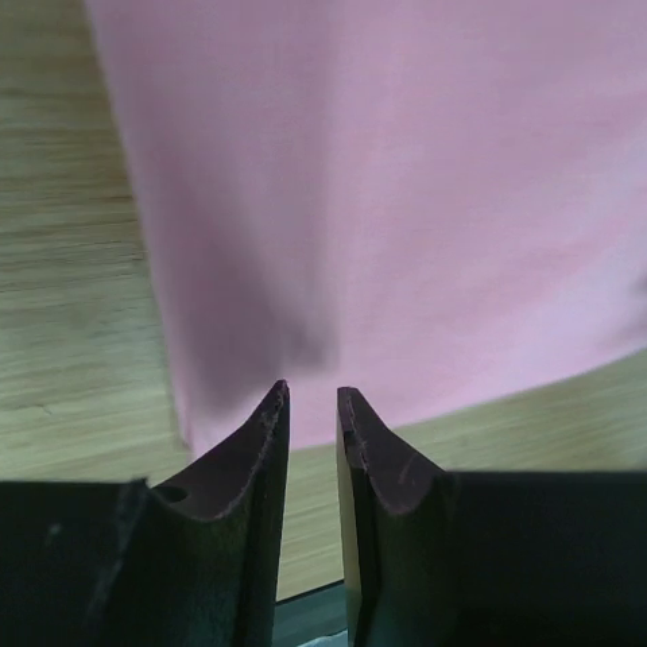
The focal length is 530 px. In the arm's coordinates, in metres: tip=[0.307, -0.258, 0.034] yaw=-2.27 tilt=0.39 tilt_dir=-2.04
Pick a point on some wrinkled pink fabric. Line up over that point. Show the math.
Wrinkled pink fabric: at (432, 205)
Where the gripper would land: (291, 342)
Offset right in the image ~ 0.040 m
Offset up in the image ~ 0.041 m
Image right, in the arm's axes = (cos(yaw), sin(yaw)) = (cos(-2.27), sin(-2.27)) = (-0.644, -0.765)
Image up, in the arm's axes = (-sin(yaw), cos(yaw)) = (0.765, -0.644)
Move = offset right * image right + offset up * image up = 0.040 * (-0.644, -0.765) + 0.041 * (0.765, -0.644) = (0.006, -0.057) m
New position = tip + move = (0.307, -0.258) + (0.006, -0.057) = (0.313, -0.315) m
Length of the move = sqrt(0.006**2 + (-0.057)**2) = 0.057 m
Lined up before moving (within 0.02 m)? 0.057 >= 0.02, so no
